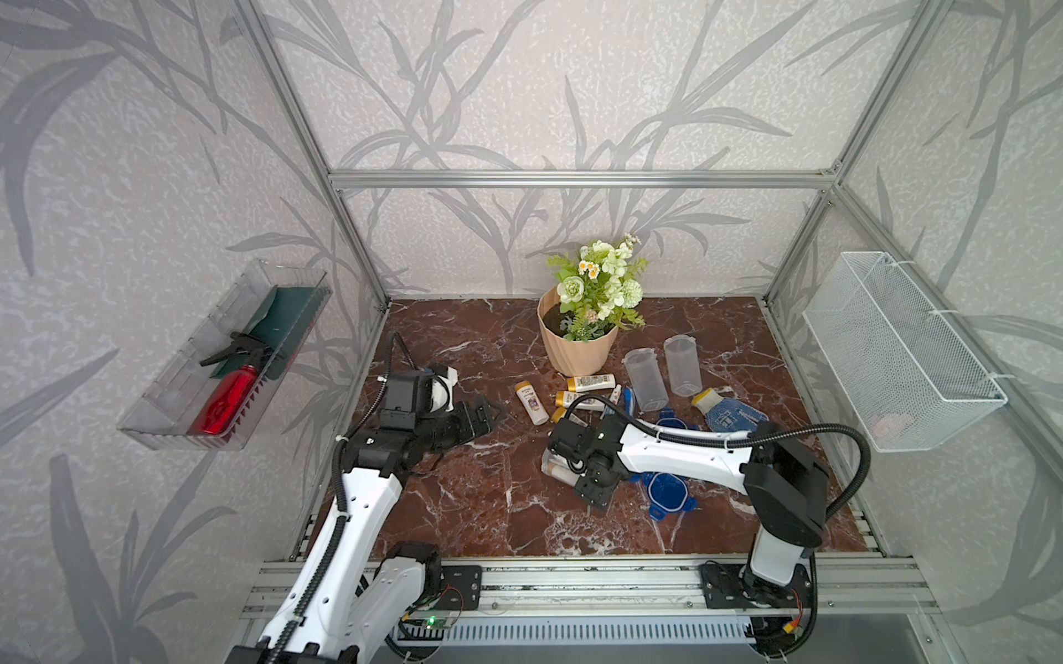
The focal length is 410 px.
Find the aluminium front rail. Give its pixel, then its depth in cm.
(499, 589), 76.1 cm
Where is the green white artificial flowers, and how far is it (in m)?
(604, 289), 0.861 m
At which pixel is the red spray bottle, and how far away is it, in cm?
(227, 403), 59.6 cm
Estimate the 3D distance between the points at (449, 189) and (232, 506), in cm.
78.1
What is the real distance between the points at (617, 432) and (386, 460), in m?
0.318
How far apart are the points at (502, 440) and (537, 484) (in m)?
0.131
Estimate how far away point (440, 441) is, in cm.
63.1
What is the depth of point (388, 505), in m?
0.501
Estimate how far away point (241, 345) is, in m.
0.666
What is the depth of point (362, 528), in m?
0.456
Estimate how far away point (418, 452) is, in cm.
56.4
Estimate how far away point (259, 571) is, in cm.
77.5
